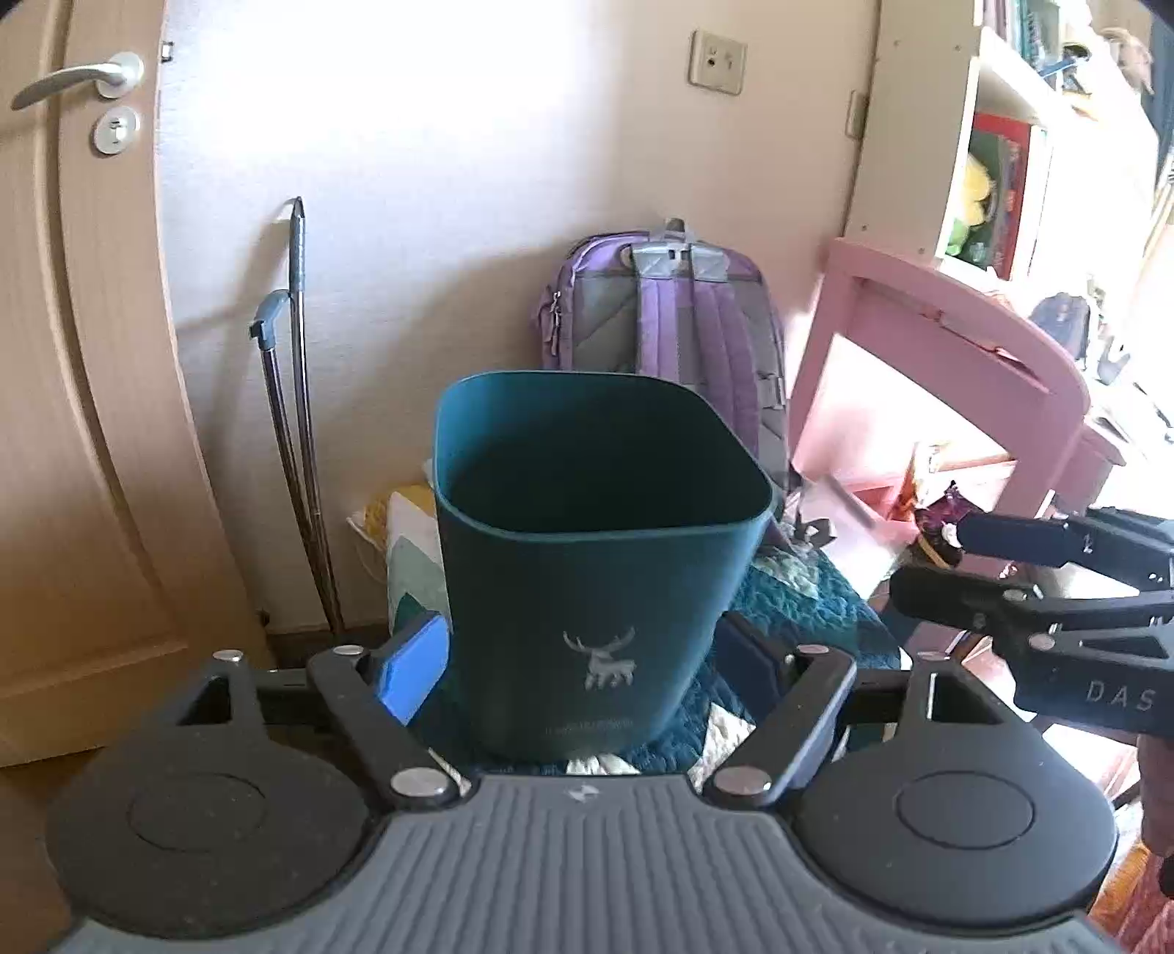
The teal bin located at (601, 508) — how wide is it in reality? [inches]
7.5
